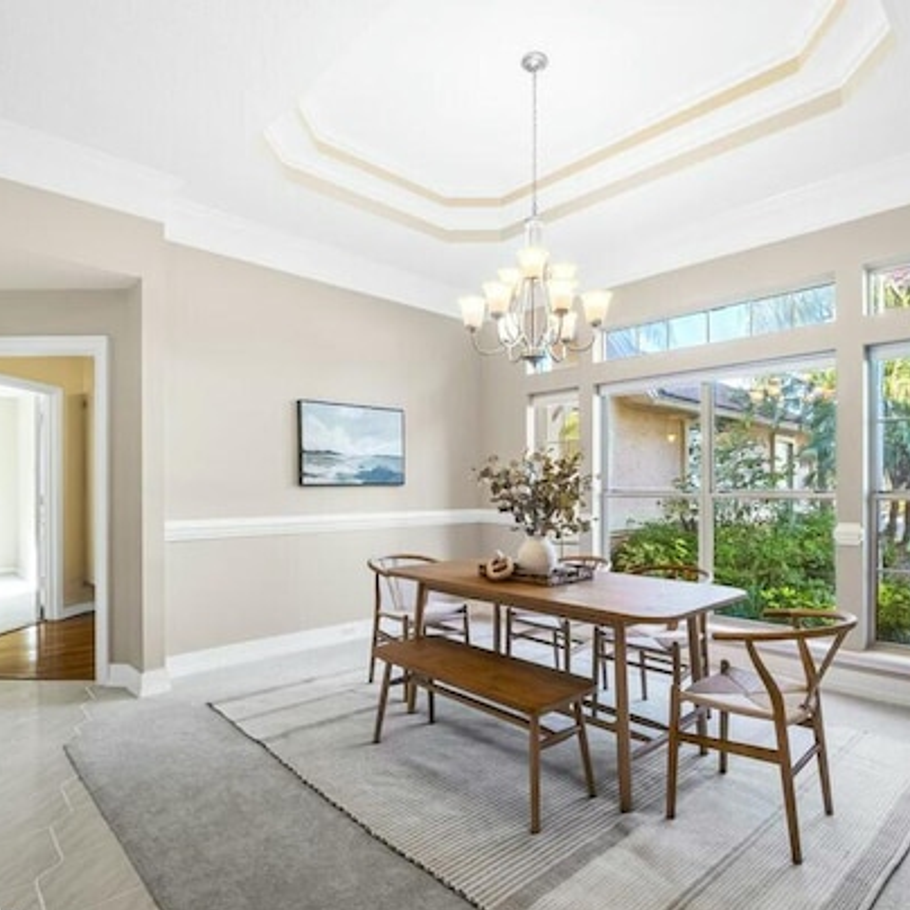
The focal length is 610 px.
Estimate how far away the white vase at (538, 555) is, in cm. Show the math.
Edge pixels: (513, 557), (557, 557)
Physical span ≈ 22.1 cm
Span in the image = 557 - 513 = 44 px
Distance = focal length × physical span / span in the image = 610 × 22.1 / 44 = 306.4 cm
